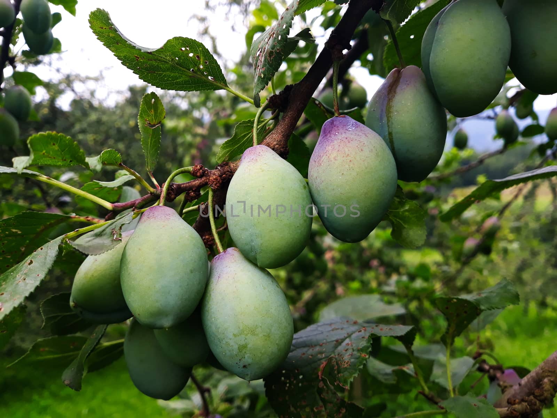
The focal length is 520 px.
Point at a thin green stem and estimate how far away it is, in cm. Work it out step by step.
Position in the image: (68, 189)
Edges: (10, 173), (112, 207)
Span in pixels = √((112 − 10)² + (207 − 173)²) = 108 px
True span ≈ 4.2 cm
Distance = focal length × true span ÷ span in pixels = 520 × 4.2 ÷ 108 = 20.2 cm
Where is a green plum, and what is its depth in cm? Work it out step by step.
Position in the image: (245, 316)
Edges: (227, 249), (262, 377)
Span in pixels = √((262 − 227)² + (377 − 249)²) = 133 px
True span ≈ 4.3 cm
Distance = focal length × true span ÷ span in pixels = 520 × 4.3 ÷ 133 = 16.8 cm
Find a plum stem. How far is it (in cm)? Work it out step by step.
Position in the image: (213, 222)
Edges: (209, 186), (219, 252)
Span in pixels = √((219 − 209)² + (252 − 186)²) = 67 px
True span ≈ 2.4 cm
Distance = focal length × true span ÷ span in pixels = 520 × 2.4 ÷ 67 = 18.6 cm
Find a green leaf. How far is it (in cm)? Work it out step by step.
Position in the image: (161, 60)
Edges: (89, 24), (227, 85)
Span in pixels = √((227 − 89)² + (85 − 24)²) = 151 px
True span ≈ 5.8 cm
Distance = focal length × true span ÷ span in pixels = 520 × 5.8 ÷ 151 = 20.0 cm
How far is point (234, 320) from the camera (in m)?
0.17
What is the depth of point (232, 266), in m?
0.17
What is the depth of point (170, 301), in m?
0.17
